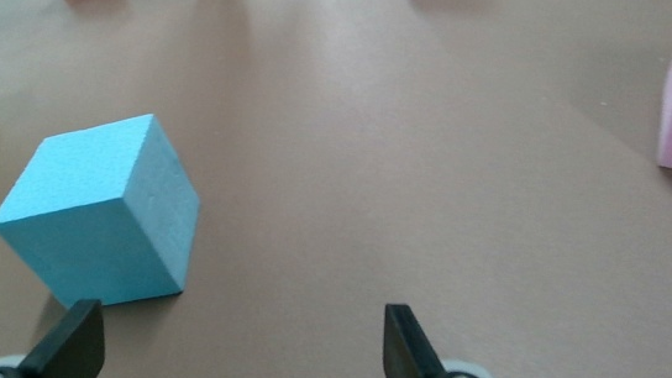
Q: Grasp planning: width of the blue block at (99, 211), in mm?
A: 92 millimetres
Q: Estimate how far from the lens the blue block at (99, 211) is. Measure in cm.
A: 18.8 centimetres
